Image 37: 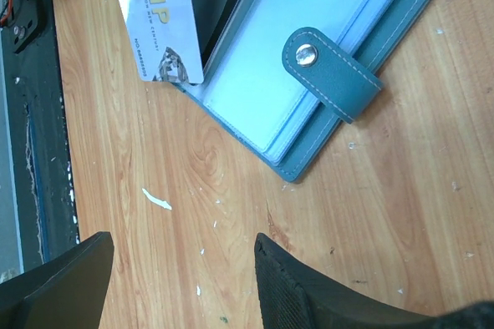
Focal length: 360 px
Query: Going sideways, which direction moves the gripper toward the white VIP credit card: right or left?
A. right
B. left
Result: B. left
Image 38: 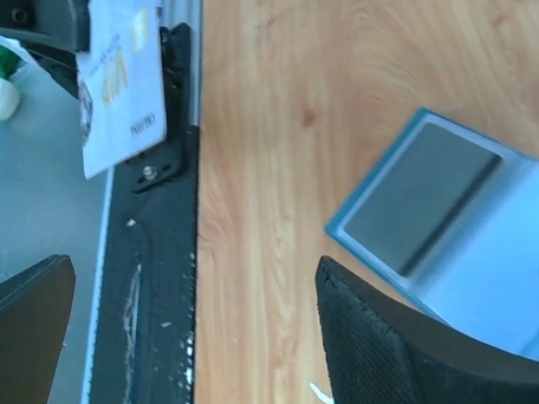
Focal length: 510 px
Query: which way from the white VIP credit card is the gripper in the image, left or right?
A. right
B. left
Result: A. right
